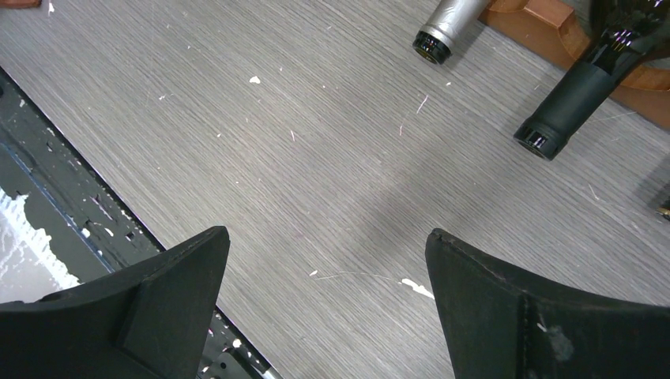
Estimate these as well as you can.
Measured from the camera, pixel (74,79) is 14.9 inches away.
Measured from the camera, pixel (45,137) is 15.4 inches away.
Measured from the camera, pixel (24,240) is 15.8 inches away.
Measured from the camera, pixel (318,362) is 12.0 inches away.
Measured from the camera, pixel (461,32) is 9.1 inches away.
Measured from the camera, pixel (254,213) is 12.6 inches away.
